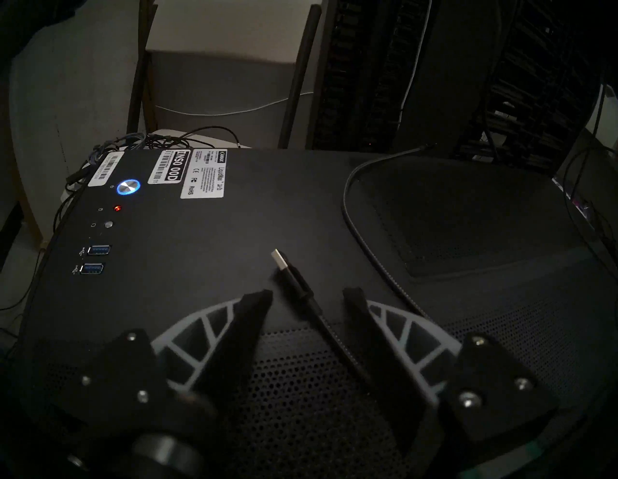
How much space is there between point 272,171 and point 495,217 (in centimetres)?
21.5

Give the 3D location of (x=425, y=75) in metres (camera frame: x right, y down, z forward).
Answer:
(0.180, -0.239, 0.318)

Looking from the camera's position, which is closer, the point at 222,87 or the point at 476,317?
the point at 476,317

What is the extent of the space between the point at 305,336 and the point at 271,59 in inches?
24.63

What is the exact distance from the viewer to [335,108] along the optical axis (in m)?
0.864

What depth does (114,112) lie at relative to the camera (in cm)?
64.9

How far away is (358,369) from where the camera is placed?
0.332ft

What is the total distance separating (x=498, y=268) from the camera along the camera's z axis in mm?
160

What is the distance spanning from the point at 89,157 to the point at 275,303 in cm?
61.8

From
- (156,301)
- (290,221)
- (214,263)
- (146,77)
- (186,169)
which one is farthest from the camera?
(146,77)

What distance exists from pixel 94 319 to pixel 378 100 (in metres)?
1.014

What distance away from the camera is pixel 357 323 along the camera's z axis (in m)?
0.109

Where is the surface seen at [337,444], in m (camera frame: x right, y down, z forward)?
(0.013, 0.085, 0.082)

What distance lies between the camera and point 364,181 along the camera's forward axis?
0.208 m

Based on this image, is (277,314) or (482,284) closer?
(277,314)

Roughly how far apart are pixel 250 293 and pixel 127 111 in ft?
2.897

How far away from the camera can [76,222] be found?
0.432 ft

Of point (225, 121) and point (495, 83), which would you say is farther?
point (225, 121)

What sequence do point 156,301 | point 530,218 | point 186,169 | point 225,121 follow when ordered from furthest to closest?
point 225,121 → point 530,218 → point 186,169 → point 156,301

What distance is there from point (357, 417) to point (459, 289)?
0.103m

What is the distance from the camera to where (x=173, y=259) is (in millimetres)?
128

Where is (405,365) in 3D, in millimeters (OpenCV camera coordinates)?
(31, 41, 68)

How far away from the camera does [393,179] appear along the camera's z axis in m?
0.218
